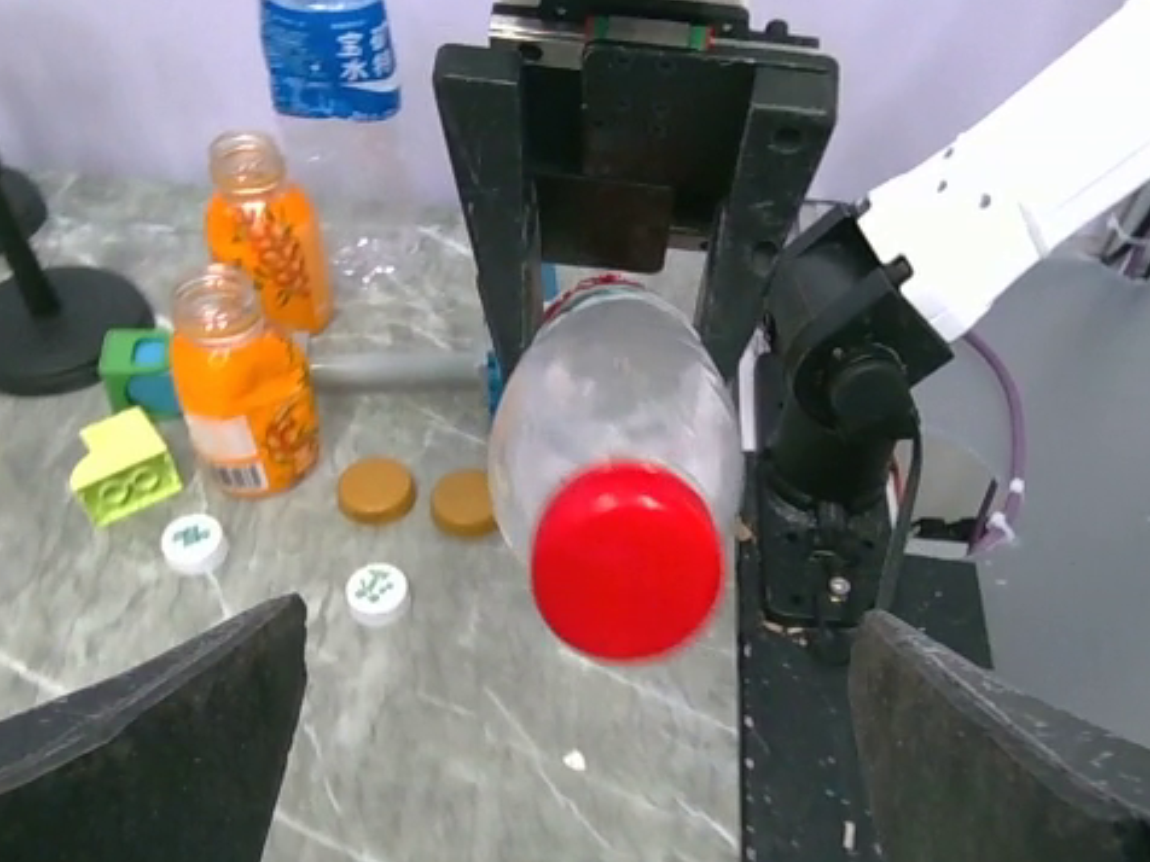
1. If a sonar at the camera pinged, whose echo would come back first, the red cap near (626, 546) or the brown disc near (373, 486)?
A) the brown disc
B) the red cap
B) the red cap
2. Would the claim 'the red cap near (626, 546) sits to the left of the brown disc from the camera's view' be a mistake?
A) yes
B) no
A) yes
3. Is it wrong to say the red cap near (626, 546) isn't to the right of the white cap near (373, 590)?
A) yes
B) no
A) yes
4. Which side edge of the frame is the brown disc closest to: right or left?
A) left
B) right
A) left
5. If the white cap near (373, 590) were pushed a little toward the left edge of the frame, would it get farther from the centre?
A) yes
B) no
A) yes
